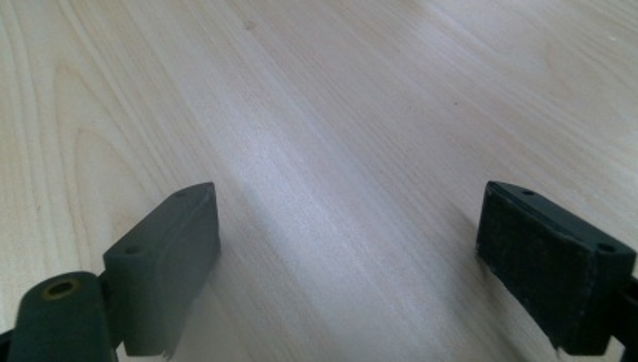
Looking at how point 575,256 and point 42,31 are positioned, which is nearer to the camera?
point 575,256

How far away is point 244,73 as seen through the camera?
141 mm

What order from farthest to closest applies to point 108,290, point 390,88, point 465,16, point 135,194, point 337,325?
1. point 465,16
2. point 390,88
3. point 135,194
4. point 337,325
5. point 108,290

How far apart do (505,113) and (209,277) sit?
0.122 meters

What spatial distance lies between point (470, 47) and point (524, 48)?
0.92 inches

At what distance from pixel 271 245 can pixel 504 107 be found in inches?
4.06

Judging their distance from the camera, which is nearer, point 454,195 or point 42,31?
point 454,195

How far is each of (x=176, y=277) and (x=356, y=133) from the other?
80mm

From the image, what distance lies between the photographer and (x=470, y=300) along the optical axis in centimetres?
9.7

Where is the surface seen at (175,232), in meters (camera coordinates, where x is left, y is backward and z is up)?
(0.029, -0.068, -0.011)

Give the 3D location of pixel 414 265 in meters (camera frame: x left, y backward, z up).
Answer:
(-0.029, -0.102, -0.026)

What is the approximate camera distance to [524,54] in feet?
0.474

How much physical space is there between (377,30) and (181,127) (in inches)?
3.80

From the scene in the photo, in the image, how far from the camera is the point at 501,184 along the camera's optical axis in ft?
0.277

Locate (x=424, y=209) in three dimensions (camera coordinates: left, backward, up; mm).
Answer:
(-35, -110, -9)

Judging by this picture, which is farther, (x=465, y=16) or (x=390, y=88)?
(x=465, y=16)

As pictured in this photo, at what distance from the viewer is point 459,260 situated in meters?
0.102

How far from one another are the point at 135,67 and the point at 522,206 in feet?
0.500

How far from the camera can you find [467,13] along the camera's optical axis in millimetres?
158

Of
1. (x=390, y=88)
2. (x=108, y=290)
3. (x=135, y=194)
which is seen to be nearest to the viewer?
(x=108, y=290)

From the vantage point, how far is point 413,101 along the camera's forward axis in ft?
0.435

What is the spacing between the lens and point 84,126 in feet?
0.422

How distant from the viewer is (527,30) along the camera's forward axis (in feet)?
0.499
